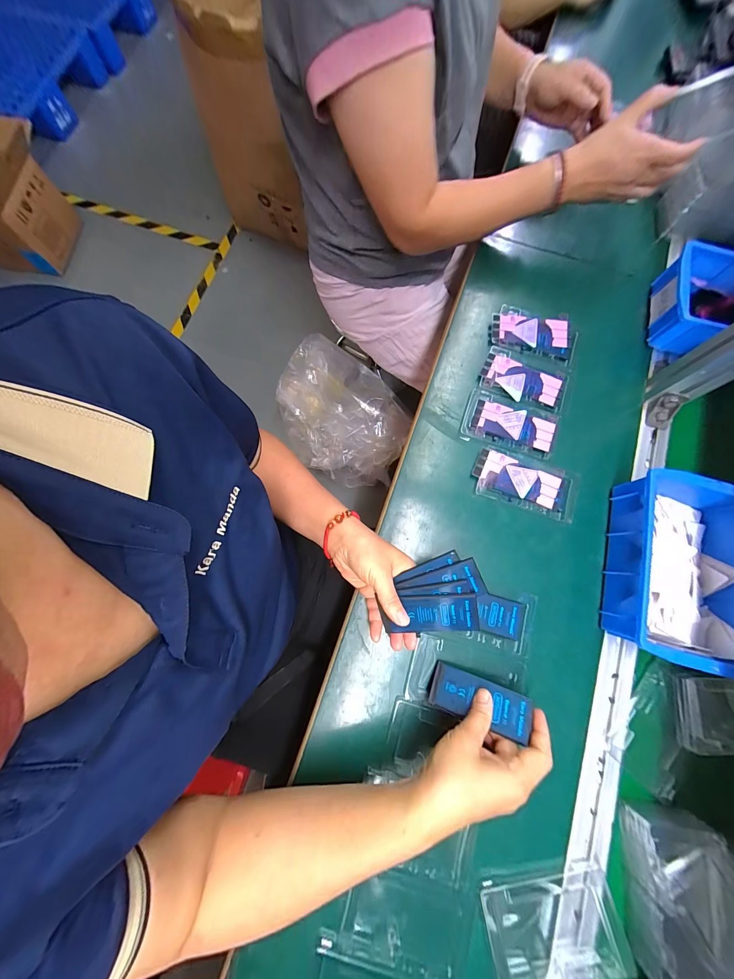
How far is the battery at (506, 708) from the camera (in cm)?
33.5
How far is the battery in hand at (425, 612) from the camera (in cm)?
33.8
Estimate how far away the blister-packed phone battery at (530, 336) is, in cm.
47.0
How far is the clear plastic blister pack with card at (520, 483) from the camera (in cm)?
41.6
